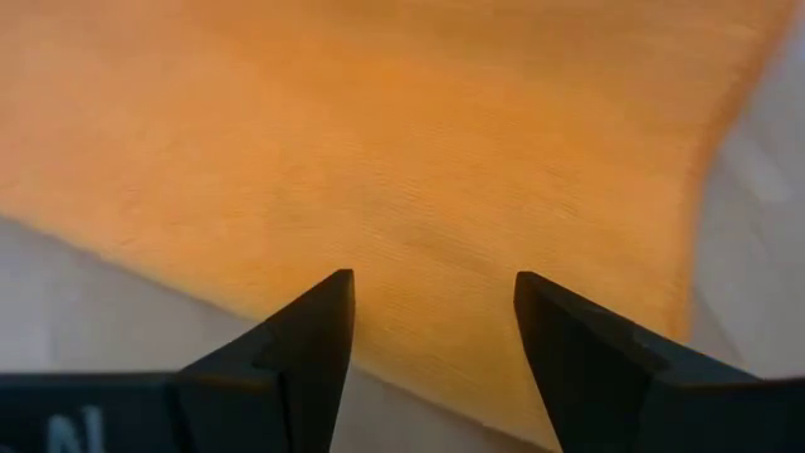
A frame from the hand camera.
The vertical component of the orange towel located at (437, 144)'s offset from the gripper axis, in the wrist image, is 3.3 cm up.
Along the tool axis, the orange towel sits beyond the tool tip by 4.9 cm.
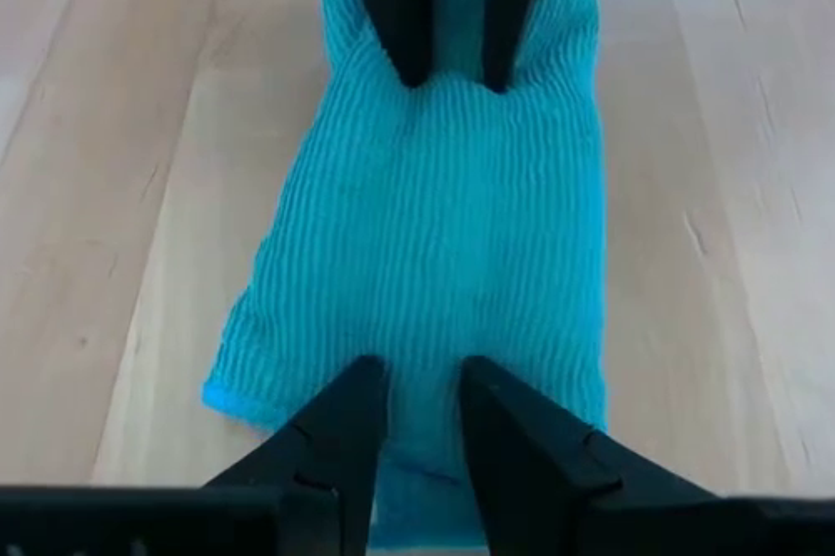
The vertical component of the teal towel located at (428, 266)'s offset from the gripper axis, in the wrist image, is 2.0 cm up.
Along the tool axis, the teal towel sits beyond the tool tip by 1.4 cm.
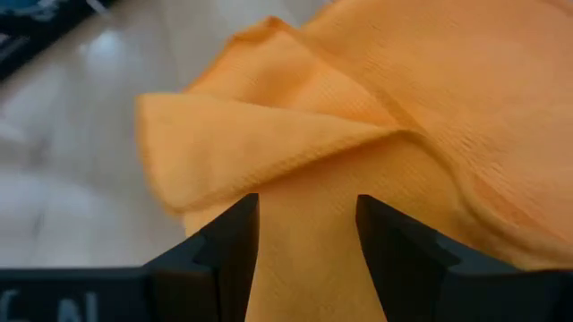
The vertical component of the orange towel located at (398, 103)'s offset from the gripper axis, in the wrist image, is 3.4 cm up.
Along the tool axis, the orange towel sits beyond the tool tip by 3.9 cm.
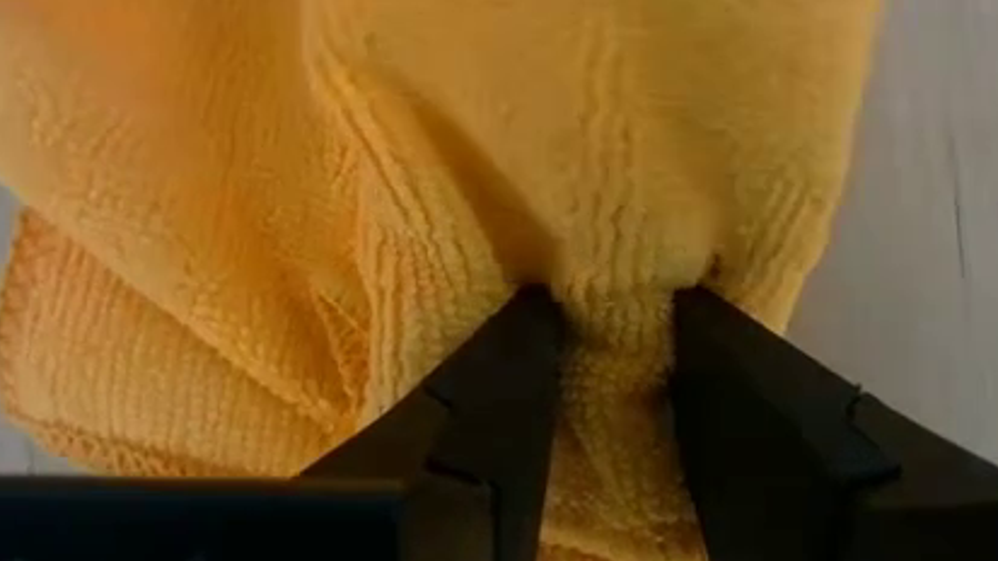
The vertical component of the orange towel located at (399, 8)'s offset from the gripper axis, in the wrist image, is 4.3 cm up.
